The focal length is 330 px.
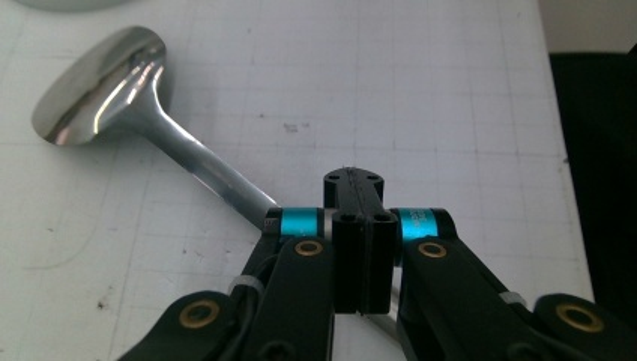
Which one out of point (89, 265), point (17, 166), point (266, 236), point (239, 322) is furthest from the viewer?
point (17, 166)

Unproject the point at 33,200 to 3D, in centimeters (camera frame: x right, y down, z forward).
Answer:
(-17.6, 1.2, 20.0)

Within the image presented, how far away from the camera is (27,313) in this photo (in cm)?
17.9

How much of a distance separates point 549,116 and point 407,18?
0.110 meters

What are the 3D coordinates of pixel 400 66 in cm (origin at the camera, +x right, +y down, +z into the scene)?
(5.3, -7.4, 21.1)

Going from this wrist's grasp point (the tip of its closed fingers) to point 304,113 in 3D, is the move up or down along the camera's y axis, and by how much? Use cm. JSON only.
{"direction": "up", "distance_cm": 4.9}

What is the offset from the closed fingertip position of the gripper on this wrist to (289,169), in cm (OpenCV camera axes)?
(-2.7, -1.4, 8.1)

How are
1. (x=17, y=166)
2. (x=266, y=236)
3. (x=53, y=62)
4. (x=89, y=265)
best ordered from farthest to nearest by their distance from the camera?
(x=53, y=62) → (x=17, y=166) → (x=89, y=265) → (x=266, y=236)

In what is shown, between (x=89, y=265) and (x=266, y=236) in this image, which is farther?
(x=89, y=265)

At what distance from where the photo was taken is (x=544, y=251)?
171 mm

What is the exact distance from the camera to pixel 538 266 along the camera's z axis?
16.9 cm

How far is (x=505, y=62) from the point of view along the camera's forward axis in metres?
0.208

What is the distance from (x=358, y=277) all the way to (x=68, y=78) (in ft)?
0.787

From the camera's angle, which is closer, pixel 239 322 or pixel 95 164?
pixel 239 322

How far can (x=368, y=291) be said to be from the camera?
7.4 centimetres

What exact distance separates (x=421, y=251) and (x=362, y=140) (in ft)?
0.446

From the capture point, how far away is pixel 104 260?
18.5 cm

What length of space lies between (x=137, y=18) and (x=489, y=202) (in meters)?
0.269

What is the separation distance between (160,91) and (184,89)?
17mm

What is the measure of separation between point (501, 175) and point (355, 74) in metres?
0.107

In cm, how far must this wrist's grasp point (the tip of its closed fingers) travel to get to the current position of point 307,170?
8.3

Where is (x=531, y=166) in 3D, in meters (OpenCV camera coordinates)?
(0.122, -0.008, 0.186)

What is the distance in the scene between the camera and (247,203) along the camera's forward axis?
7.43 inches

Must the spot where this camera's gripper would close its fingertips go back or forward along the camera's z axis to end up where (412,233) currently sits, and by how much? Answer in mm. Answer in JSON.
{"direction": "back", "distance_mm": 39}

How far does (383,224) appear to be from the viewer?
71 millimetres

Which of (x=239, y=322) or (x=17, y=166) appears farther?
(x=17, y=166)

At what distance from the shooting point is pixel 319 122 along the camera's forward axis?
7.97 inches
